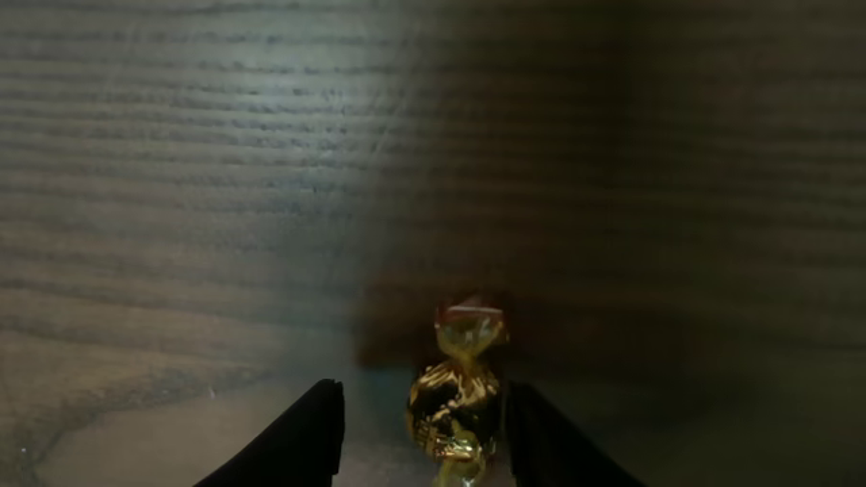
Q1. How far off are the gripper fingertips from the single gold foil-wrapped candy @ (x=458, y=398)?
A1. Roughly 13 millimeters.

